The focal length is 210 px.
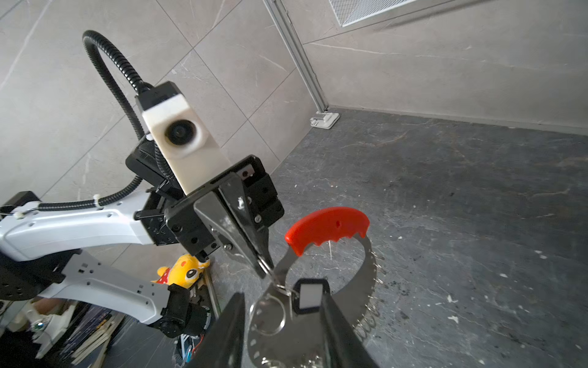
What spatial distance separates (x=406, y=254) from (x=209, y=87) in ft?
2.228

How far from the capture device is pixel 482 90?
0.414m

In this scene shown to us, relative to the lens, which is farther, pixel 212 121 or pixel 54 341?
pixel 54 341

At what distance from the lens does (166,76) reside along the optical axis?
1.963 feet

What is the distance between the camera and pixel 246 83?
71.3 centimetres

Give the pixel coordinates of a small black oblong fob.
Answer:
[310,296]

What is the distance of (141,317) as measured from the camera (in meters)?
0.431

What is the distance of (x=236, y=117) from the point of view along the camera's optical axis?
2.395 feet

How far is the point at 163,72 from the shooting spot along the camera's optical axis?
0.592 meters

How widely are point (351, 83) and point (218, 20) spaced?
0.448m

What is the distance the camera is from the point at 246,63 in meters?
0.691

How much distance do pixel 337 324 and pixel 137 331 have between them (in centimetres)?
88.8

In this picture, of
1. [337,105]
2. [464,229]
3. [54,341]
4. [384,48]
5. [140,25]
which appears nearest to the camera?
[464,229]

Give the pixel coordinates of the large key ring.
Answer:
(367,271)

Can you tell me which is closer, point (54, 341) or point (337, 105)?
point (337, 105)

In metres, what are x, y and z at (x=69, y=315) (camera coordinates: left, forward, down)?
(1.002, 0.964, 0.572)

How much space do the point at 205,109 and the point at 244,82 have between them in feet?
0.528

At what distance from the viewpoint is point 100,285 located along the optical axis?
37.6 cm

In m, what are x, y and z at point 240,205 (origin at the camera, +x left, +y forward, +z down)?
(0.034, 0.162, 0.015)
